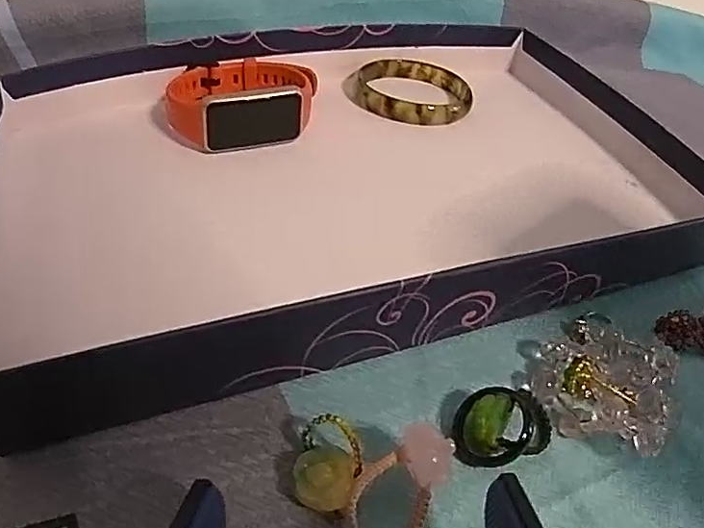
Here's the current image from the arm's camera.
For this photo, is the small yellow-green charm at 325,472 or the orange smartwatch closer to the camera?

the small yellow-green charm

What width must the gripper clear to close on the small yellow-green charm at 325,472 (mm)?

15 millimetres

